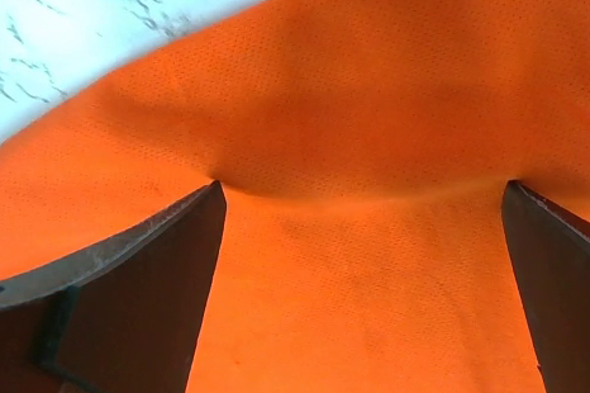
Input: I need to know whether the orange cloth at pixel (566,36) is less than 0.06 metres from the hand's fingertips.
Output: no
